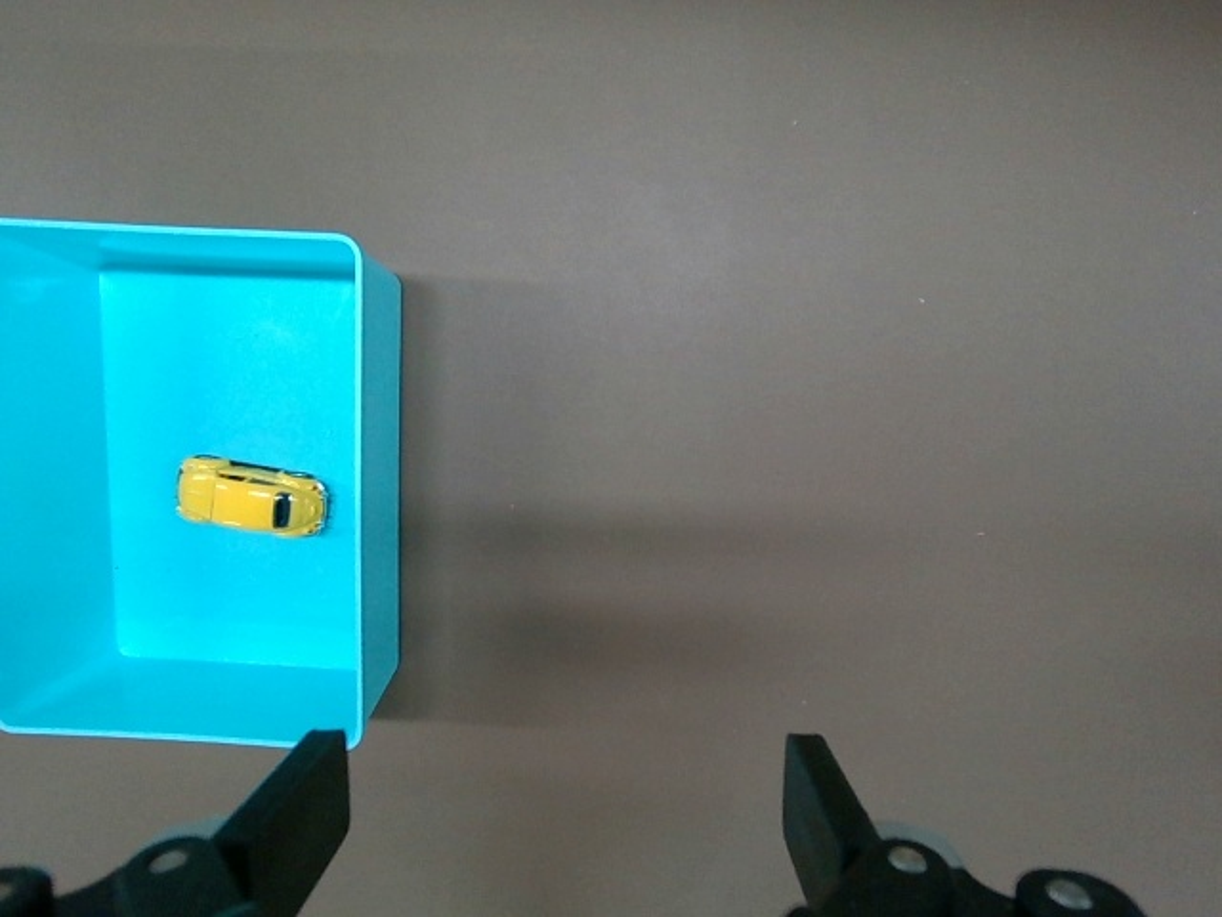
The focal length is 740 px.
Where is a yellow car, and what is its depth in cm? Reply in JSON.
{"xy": [256, 497], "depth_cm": 51.3}
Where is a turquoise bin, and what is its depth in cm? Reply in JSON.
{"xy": [159, 344], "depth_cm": 53.4}
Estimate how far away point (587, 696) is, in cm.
56.7
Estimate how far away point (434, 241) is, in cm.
51.9
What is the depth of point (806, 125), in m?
0.501
